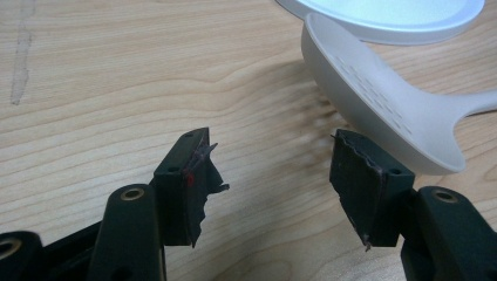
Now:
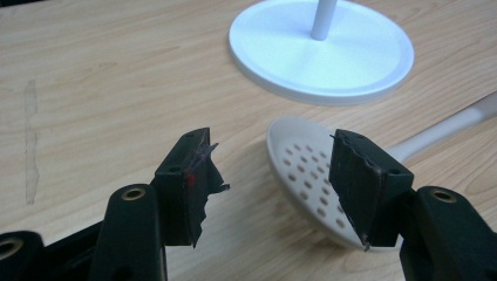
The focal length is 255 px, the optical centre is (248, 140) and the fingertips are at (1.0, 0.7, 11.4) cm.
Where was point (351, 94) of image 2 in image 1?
[406, 29]
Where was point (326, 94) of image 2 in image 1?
[376, 26]
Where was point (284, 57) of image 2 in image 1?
out of view
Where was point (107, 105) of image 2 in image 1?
[115, 16]
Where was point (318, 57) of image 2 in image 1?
out of view
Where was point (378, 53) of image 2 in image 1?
out of view
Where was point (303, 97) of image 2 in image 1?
[346, 27]
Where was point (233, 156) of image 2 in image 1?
[259, 81]
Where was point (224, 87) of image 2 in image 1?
[253, 11]
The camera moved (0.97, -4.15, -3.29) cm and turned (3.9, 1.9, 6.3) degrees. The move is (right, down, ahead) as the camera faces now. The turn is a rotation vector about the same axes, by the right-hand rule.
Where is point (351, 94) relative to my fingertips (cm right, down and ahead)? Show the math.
In image 1: (406, 29)
Lens distortion: small
Without the rotation = (406, 29) rotated by (-3.9, -1.9, -6.3) degrees = (379, 36)
Disparity in y = 36 − 94 = -58 px
Pixels from centre = 36 − 140 = -104 px
Depth = (focal length × move down − pixels from centre × move ahead) ÷ disparity = (255 × (-4.15) − (-104) × (-3.29)) ÷ (-58) = (-1058.25 − 342.16) ÷ (-58) = -1400.41 ÷ (-58) = 24.1 cm
Right of the camera = (x − centre x) × depth ÷ focal length = (351 − 248) × 24.1 ÷ 255 = 9.7 cm
Down from the camera = (y − centre y) × depth ÷ focal length = (94 − 140) × 24.1 ÷ 255 = -4.3 cm
From the fingertips = (right, down, depth) − fingertips = (9.7, -4.3, 24.1) − (1.0, 0.7, 11.4) = (8.7, -5.0, 12.7) cm
Between the fingers? no
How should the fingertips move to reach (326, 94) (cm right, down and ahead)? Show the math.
In image 1: (376, 26)
Lens distortion: small
Without the rotation = (376, 26) rotated by (-3.9, -1.9, -6.3) degrees = (350, 36)
Disparity in y = 36 − 94 = -58 px
Pixels from centre = 36 − 140 = -104 px
Depth = (focal length × move down − pixels from centre × move ahead) ÷ disparity = (255 × (-4.15) − (-104) × (-3.29)) ÷ (-58) = (-1058.25 − 342.16) ÷ (-58) = -1400.41 ÷ (-58) = 24.1 cm
Right of the camera = (x − centre x) × depth ÷ focal length = (326 − 248) × 24.1 ÷ 255 = 7.4 cm
Down from the camera = (y − centre y) × depth ÷ focal length = (94 − 140) × 24.1 ÷ 255 = -4.3 cm
From the fingertips = (right, down, depth) − fingertips = (7.4, -4.3, 24.1) − (1.0, 0.7, 11.4) = (6.4, -5.0, 12.7) cm
Between the fingers? no
